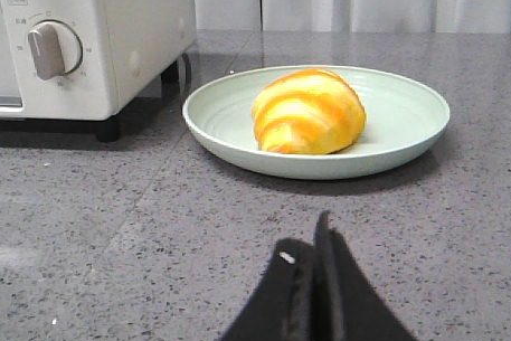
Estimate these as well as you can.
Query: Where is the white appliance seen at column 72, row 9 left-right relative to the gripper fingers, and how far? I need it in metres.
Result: 0.149 m left to line up with the white appliance seen at column 72, row 9.
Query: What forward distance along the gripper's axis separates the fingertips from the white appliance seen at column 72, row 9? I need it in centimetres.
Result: 25.5 cm more.
